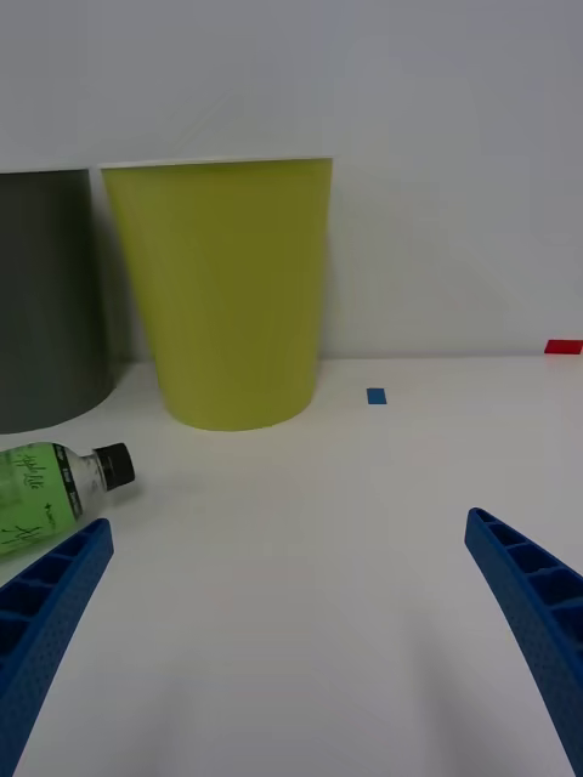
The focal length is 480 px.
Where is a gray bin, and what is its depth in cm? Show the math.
Location: (47, 299)
Edge pixels: (56, 171), (56, 423)
Span in the image = 423 − 171 = 252 px
Real span ≈ 23.2 cm
Depth = focal length × real span ÷ span in the image = 480 × 23.2 ÷ 252 = 44.2 cm
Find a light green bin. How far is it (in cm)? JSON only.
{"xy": [224, 288], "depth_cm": 37.4}
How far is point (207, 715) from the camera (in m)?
0.219
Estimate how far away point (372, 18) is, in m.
0.425
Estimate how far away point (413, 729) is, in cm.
21.1
